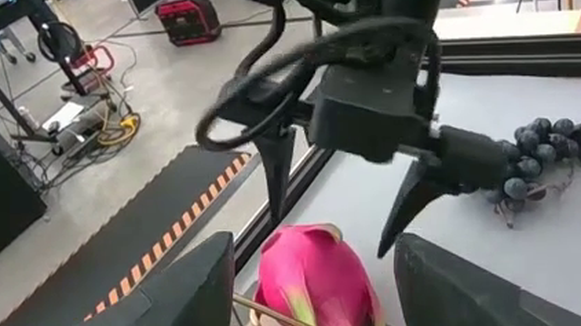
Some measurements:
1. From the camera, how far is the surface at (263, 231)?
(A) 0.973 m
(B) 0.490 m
B
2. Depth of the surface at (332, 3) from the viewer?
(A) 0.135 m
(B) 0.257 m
B
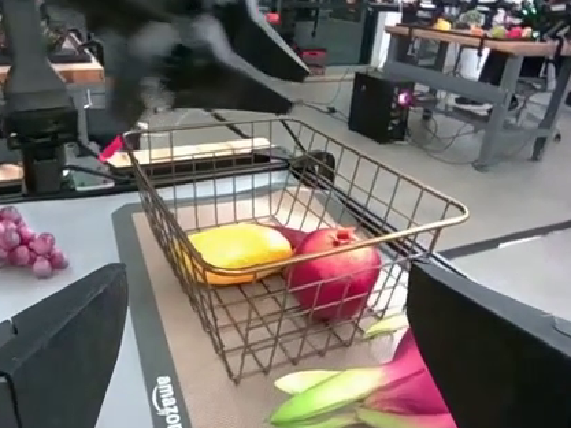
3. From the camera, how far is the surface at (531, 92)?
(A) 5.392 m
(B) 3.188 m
B
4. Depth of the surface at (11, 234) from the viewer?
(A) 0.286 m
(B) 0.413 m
B
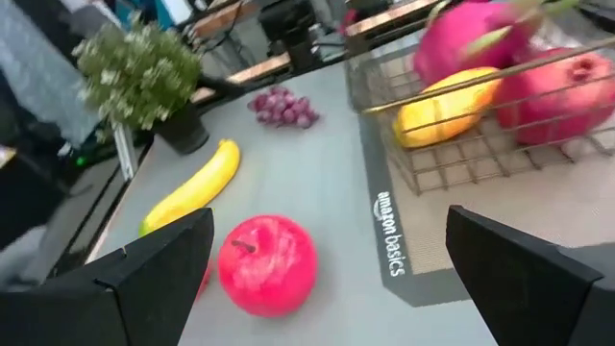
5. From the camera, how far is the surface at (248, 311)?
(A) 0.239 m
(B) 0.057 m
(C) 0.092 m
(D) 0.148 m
A
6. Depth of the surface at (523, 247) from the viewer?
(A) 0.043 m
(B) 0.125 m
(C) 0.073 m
C
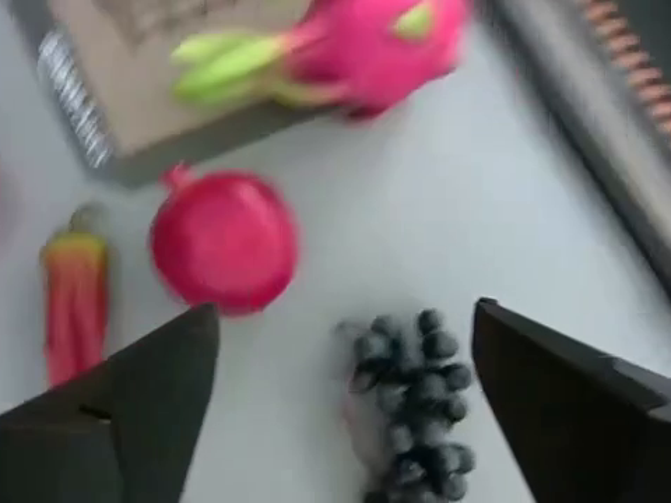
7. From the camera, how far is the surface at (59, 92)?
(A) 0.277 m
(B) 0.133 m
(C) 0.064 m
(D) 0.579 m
A
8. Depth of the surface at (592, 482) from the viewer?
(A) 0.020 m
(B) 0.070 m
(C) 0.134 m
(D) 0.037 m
B
